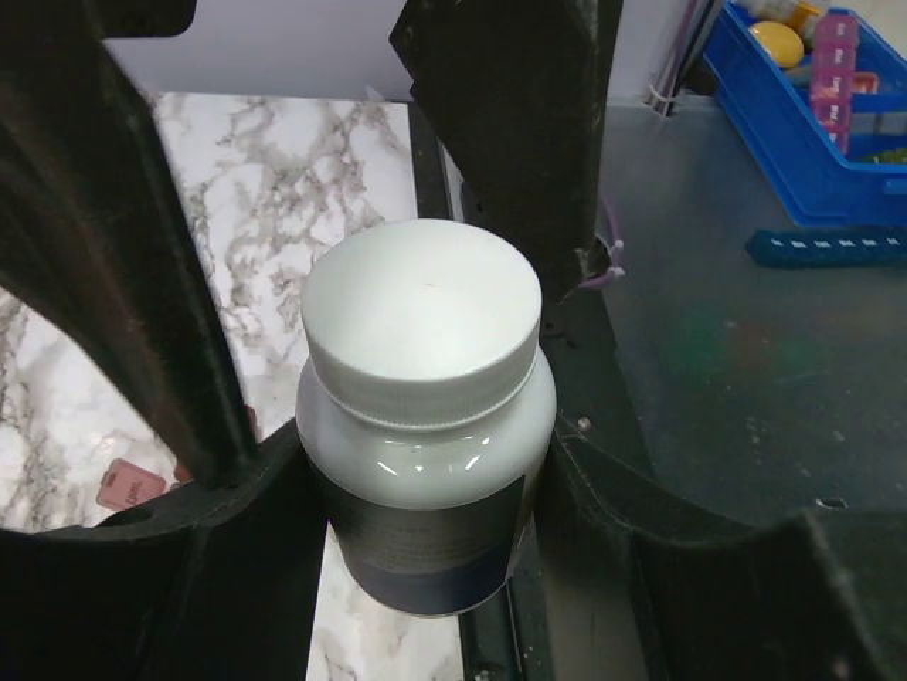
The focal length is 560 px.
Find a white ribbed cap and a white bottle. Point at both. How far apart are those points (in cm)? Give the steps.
White ribbed cap: at (423, 308), depth ≈ 8.4 cm
White bottle: at (427, 400), depth ≈ 7.9 cm
Offset in the image plane ≈ 1.3 cm
Depth offset = 8.4 − 7.9 = 0.5 cm
Total distance = √(offset in the image plane² + depth offset²) = √(1.3² + 0.5²) = 1.4 cm
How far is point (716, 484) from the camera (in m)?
0.416
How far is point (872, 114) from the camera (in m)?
0.659
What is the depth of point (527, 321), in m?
0.083
